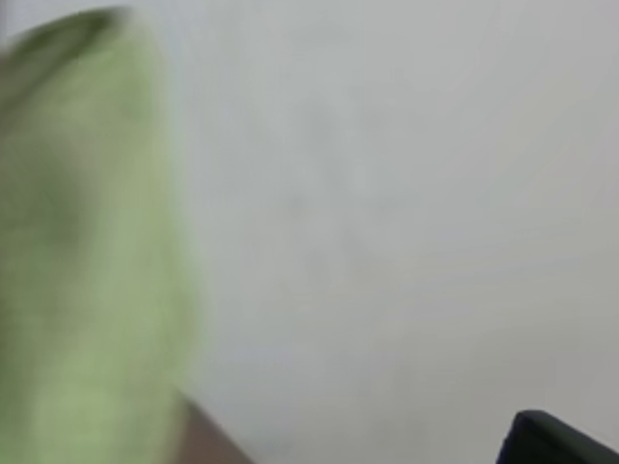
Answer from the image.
Prompt: Need depth of the point at x=456, y=337 from the camera.
[1] 58.5 centimetres
[2] 185.5 centimetres
[3] 104.2 centimetres
Response: 1

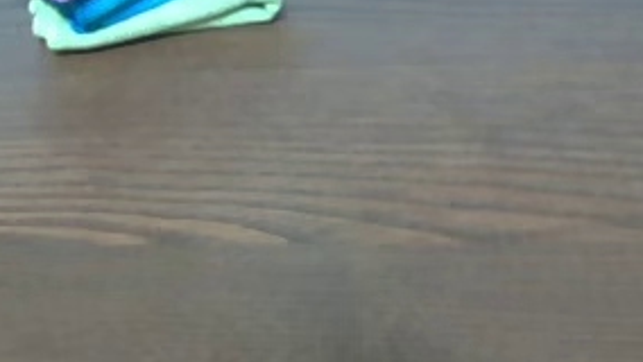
Prompt: Need depth of the point at x=130, y=295 from the camera.
[1] 29.8 centimetres
[2] 58.5 centimetres
[3] 225.4 centimetres
[4] 114.9 centimetres
Response: 1

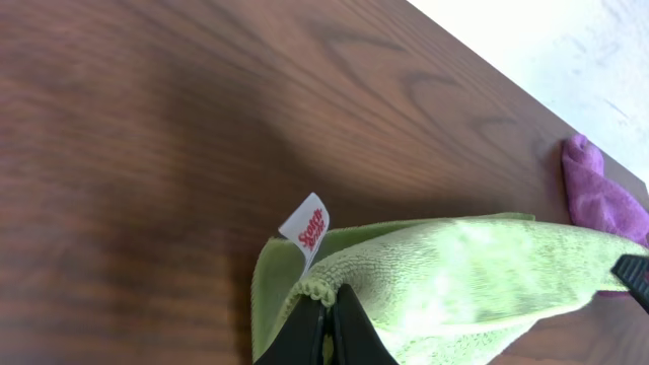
Prompt: Need depth of the point at x=33, y=95 from the camera.
[1] 13.5 centimetres
[2] 6.7 centimetres
[3] 3.4 centimetres
[4] 1.7 centimetres
Response: 1

